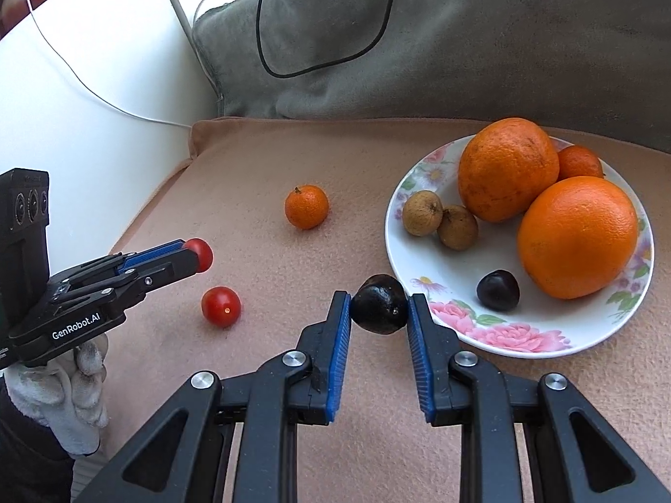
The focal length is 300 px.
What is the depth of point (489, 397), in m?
0.06
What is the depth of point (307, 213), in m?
0.23
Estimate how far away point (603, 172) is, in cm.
17.4
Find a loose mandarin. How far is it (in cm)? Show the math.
Position in the image: (306, 206)
Endpoints: (299, 185), (314, 228)
Apparent span = sqrt((314 - 299)^2 + (228 - 185)^2) = 46 px
True span: about 3.7 cm
Distance from the camera = focal length * true span / apparent span = 300 * 3.7 / 46 = 24.1 cm
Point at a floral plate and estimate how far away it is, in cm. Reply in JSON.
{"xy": [495, 337], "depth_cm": 12.9}
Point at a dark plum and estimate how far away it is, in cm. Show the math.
Position in the image: (379, 310)
Endpoints: (365, 329), (399, 283)
Apparent span = sqrt((399 - 365)^2 + (329 - 283)^2) = 57 px
True span: about 2.3 cm
Distance from the camera = focal length * true span / apparent span = 300 * 2.3 / 57 = 12.1 cm
